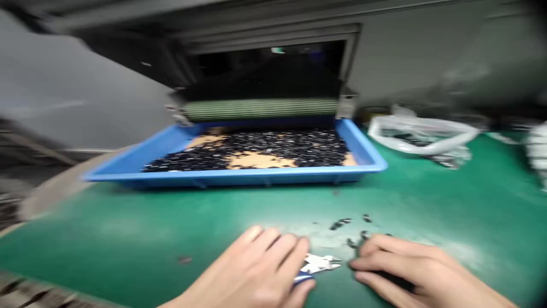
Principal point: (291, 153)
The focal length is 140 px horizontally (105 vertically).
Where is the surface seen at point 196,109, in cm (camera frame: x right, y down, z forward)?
(-26.3, -16.2, 38.0)

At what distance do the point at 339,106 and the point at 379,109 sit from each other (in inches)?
9.92

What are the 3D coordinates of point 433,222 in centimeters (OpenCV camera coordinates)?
(22.0, 14.2, 21.2)

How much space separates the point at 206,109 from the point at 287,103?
0.739ft

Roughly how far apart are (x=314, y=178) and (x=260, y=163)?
0.15 m

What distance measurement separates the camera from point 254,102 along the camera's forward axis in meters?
0.37

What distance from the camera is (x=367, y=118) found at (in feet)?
1.68

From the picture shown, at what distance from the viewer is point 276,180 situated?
0.27 metres

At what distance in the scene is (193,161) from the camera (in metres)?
0.35

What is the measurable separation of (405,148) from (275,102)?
0.36 meters

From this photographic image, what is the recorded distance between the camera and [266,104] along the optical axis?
0.37 m

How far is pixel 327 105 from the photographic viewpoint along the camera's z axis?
1.202 feet

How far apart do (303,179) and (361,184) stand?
0.12 meters

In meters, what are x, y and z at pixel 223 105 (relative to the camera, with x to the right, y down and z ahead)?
(-0.184, -0.172, 0.371)

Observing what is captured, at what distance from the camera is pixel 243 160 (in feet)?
1.17

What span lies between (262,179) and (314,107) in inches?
11.22

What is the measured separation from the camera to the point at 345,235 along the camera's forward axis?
204 mm

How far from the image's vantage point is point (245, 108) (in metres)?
0.38
